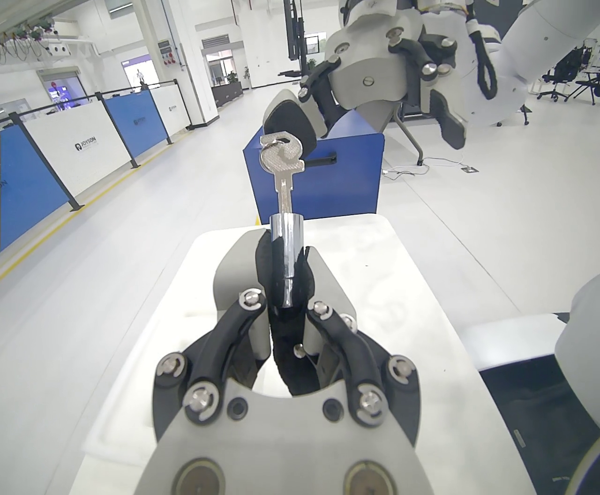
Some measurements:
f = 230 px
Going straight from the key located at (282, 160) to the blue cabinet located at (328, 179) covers 0.59 meters.
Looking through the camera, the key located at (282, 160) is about 0.14 meters away.
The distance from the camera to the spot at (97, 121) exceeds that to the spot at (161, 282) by 1.54 meters.
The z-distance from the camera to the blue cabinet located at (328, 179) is 0.69 meters.
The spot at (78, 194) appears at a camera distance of 2.79 meters.
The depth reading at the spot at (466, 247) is 1.37 meters.
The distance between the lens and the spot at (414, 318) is 0.41 meters.
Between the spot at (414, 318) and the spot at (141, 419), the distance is 0.47 meters.
